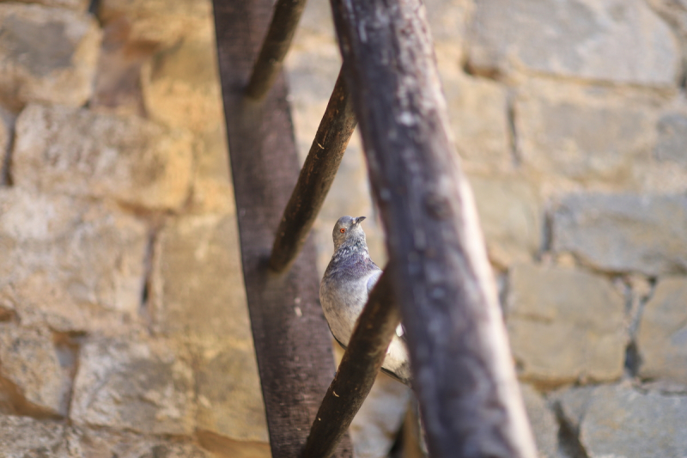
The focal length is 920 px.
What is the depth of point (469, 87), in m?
1.796
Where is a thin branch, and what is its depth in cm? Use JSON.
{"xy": [314, 177], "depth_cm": 122.9}
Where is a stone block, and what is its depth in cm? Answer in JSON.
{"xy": [101, 156], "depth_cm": 162.1}
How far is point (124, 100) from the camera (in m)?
1.694
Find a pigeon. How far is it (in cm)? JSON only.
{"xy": [355, 292], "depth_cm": 120.0}
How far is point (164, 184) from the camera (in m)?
1.649
